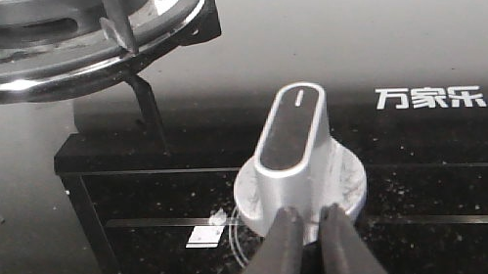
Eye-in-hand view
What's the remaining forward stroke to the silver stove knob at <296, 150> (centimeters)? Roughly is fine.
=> 3 centimeters.
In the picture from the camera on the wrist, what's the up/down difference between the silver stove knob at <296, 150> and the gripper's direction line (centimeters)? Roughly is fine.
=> Up: 1 centimeter.
